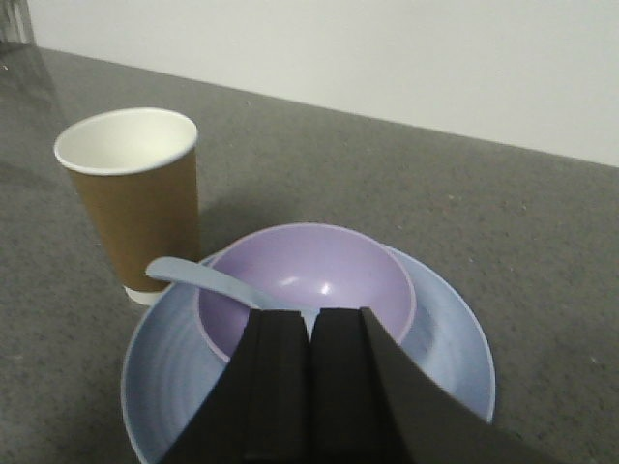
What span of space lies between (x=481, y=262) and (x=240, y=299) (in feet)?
0.703

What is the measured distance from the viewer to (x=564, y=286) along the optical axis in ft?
1.245

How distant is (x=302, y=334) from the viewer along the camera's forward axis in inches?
4.02

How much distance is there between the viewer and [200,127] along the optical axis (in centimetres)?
61.7

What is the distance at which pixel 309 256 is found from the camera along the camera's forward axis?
0.351m

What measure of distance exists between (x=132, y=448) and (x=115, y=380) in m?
0.050

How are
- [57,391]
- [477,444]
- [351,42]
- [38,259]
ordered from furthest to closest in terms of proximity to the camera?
[351,42] > [38,259] > [57,391] > [477,444]

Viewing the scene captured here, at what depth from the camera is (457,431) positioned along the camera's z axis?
2.73 inches

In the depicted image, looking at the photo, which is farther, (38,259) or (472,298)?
(38,259)

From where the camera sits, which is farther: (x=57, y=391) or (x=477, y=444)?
(x=57, y=391)

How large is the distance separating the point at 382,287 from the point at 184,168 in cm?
15.3

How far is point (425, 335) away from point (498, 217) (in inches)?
7.12

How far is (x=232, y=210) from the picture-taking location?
1.526ft

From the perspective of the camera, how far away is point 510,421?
287 millimetres

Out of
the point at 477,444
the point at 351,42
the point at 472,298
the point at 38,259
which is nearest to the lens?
the point at 477,444

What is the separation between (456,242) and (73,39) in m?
0.756

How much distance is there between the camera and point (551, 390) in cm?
30.5

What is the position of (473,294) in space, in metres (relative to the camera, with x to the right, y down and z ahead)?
(0.126, 0.061, 0.371)

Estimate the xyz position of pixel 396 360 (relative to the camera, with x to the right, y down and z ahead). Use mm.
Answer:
(16, 27, 91)

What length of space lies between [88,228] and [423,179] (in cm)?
33.5

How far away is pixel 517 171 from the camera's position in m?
0.523

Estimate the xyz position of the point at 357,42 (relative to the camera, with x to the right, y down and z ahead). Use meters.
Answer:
(0.058, -0.216, 0.596)

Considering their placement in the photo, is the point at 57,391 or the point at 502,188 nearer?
the point at 57,391
